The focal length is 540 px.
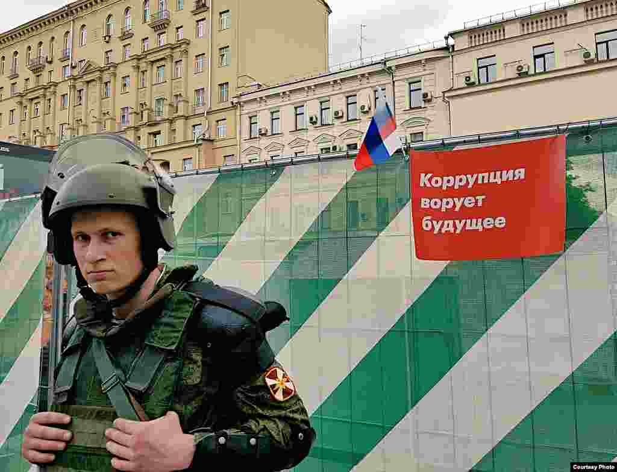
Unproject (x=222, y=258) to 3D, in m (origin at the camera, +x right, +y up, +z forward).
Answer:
(-0.64, -0.17, 4.00)

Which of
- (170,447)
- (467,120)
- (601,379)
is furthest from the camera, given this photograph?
(467,120)

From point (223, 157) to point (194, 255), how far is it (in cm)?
2838

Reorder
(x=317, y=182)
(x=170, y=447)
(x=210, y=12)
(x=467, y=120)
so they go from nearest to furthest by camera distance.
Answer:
(x=170, y=447)
(x=317, y=182)
(x=467, y=120)
(x=210, y=12)

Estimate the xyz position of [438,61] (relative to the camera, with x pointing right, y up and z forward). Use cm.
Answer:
(590, 794, 2464)

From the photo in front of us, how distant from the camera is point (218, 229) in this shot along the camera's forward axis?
4.05 m

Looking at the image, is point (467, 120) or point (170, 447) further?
point (467, 120)

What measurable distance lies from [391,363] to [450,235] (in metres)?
0.90

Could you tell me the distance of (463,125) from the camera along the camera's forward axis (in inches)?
931

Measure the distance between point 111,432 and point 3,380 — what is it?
140 inches

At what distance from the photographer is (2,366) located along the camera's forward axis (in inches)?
172

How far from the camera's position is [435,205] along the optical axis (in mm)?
3354

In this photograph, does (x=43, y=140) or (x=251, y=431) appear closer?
(x=251, y=431)

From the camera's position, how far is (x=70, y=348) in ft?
5.70

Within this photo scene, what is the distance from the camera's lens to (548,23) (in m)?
22.0

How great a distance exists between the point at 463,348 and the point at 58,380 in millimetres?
2376

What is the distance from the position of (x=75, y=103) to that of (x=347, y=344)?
42016 millimetres

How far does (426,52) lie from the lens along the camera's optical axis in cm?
2472

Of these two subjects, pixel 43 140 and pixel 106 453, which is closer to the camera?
pixel 106 453

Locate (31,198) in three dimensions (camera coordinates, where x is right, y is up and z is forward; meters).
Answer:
(-2.18, 0.30, 4.27)

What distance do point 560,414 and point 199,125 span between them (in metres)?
32.0

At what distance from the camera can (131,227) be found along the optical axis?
65.1 inches

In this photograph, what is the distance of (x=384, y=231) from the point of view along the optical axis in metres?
3.57
